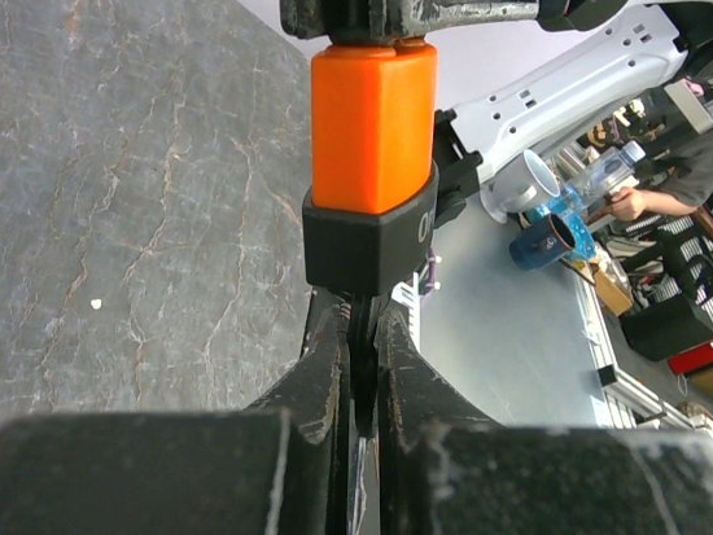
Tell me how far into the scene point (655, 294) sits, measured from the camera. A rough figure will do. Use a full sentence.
The image puts point (655, 294) at a depth of 388 centimetres.

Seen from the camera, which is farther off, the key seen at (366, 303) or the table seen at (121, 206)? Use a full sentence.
As for the key seen at (366, 303) and the table seen at (121, 206), the farther away is the table.

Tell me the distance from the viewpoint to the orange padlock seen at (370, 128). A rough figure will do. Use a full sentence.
The orange padlock seen at (370, 128) sits 8 centimetres from the camera.

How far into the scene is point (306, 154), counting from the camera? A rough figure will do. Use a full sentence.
In this image, the depth of point (306, 154) is roughly 55 centimetres.

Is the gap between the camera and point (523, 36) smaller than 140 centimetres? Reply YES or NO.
YES

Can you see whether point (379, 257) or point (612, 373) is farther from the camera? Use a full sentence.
Looking at point (379, 257) and point (612, 373), the one further back is point (612, 373).

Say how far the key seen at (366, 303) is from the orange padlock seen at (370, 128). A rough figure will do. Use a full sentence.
The vector from the key seen at (366, 303) to the orange padlock seen at (370, 128) has a length of 4 centimetres.

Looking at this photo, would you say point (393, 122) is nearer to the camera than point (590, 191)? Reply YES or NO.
YES

